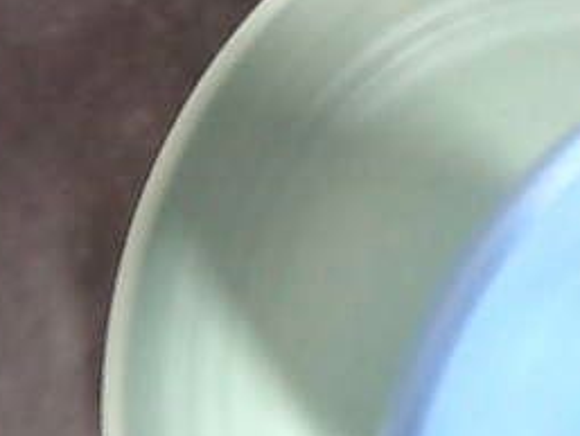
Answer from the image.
[request] Along the viewing direction, how far away is the point at (502, 134)? (Unit: cm) Tell me briefly.
[reply] Looks like 19.8 cm.
[request] Give me the range from the camera to the point at (463, 59). (Unit: cm) Tell me briefly.
[reply] Close to 19.6 cm.
[request] From this vantage point, how far off is the point at (319, 299)? (Unit: cm) Tell me briefly.
[reply] Estimated at 19.0 cm.
[request] how far between the point at (16, 91) and the point at (502, 134)
(Unit: cm) Tell me briefly.
[reply] ~9.0 cm
[request] i need the depth for the point at (558, 326)
(Unit: cm) Answer in a sentence.
[reply] Its depth is about 15.8 cm.
[request] What is the distance between the point at (463, 59) and the point at (319, 299), measured point to point? (Unit: cm) Tell me briefly.
[reply] Just about 5.4 cm.
[request] From where this photo was taken, how far away is the point at (328, 116)? (Unit: cm) Answer in a sentence.
[reply] I'd estimate 19.2 cm.
